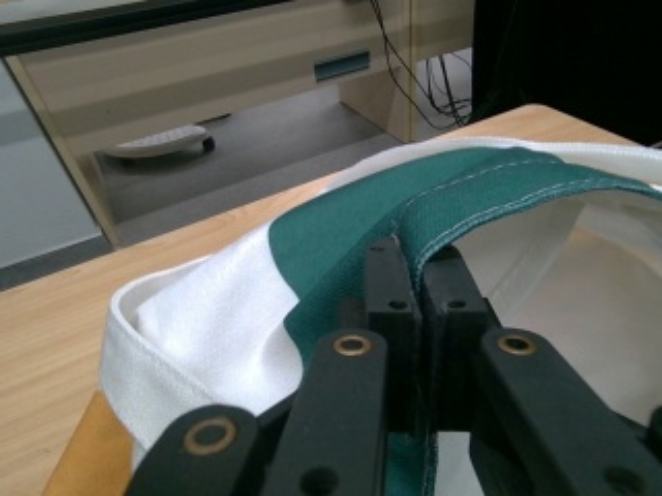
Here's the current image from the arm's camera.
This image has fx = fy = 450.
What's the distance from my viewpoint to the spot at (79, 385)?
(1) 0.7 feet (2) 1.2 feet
(2) 1.2 feet
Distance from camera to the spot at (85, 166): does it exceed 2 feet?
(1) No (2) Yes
(2) Yes
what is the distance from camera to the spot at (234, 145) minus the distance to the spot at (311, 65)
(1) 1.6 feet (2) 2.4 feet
(1) 1.6 feet
